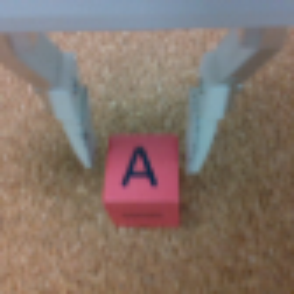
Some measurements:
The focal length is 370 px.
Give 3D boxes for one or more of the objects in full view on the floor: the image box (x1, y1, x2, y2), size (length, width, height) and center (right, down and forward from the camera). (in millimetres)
- red cube block: [102, 133, 178, 228], [42, 36, 36], [-5, 18, 185] mm

